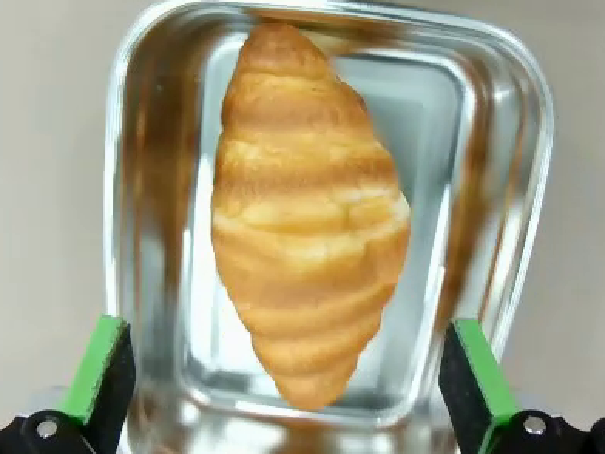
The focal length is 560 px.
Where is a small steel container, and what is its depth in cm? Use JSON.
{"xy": [138, 152], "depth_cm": 17.3}
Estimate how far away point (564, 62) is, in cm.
19.4
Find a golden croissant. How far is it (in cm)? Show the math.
Location: (309, 213)
Edges: (210, 208), (410, 227)
Size in the image = √((410 - 210)² + (227 - 208)²) = 201 px
True size ≈ 6.8 cm
Distance from the camera = focal length × true size / size in the image = 560 × 6.8 / 201 = 18.9 cm
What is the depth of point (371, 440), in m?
0.215
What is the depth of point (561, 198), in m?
0.208
